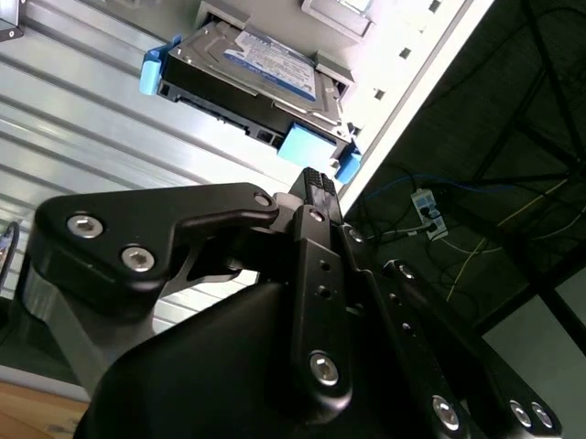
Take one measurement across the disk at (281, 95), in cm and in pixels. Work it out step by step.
Actual span ≈ 9.8 cm
Edge pixels: (176, 47), (346, 126)
Span in the image = √((346 − 176)² + (126 − 47)²) = 187 px
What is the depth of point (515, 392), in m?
0.086
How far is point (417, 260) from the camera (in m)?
1.502
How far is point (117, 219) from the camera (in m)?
0.078
